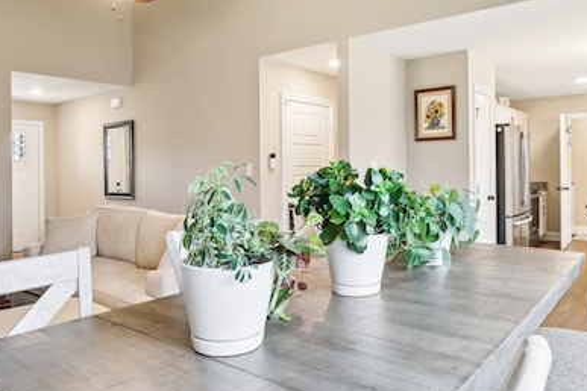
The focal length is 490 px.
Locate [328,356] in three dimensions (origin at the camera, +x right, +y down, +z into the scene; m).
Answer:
(0.06, 0.28, 0.88)

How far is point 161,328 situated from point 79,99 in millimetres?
6841

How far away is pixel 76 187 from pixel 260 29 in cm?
414

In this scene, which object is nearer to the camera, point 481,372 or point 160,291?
point 481,372

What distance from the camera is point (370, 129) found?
4.38 meters

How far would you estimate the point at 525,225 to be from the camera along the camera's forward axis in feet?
18.1

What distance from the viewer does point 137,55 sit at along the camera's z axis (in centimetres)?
617

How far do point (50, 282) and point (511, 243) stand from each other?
4.68 meters

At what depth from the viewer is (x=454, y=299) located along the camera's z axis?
1177 millimetres

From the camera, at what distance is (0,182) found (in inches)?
207

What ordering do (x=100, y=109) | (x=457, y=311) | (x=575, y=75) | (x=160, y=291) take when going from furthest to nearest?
1. (x=100, y=109)
2. (x=575, y=75)
3. (x=160, y=291)
4. (x=457, y=311)

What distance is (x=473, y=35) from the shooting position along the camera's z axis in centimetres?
391

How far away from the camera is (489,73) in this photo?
4871 millimetres

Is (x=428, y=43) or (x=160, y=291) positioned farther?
(x=428, y=43)

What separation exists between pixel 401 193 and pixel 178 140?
15.5 ft

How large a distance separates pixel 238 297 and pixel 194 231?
5.8 inches

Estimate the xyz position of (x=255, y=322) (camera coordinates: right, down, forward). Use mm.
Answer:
(-67, 230, 927)

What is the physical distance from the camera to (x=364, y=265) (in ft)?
4.00

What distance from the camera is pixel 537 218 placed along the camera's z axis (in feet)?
22.8

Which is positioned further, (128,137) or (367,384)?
(128,137)

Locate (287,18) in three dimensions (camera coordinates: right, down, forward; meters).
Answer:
(-0.05, -1.67, 4.49)

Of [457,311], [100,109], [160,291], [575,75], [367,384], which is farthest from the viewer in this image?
[100,109]

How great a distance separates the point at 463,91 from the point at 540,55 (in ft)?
3.20
